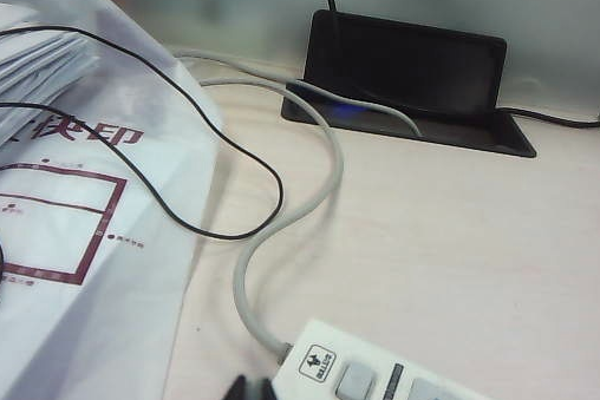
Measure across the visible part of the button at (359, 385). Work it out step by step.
Actual size: about 1.3 cm
Edge pixels: (341, 377), (369, 390)
Apparent size = sqrt((369 - 341)^2 + (390 - 377)^2) = 31 px
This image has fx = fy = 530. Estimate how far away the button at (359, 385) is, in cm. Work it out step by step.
Depth = focal length * actual size / apparent size = 530 * 1.3 / 31 = 22.2 cm
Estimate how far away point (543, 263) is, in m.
0.391
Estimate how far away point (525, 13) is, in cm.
61.5
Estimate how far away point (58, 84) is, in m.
0.396
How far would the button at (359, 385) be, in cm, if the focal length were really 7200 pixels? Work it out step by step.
Depth = focal length * actual size / apparent size = 7200 * 1.3 / 31 = 301.9 cm
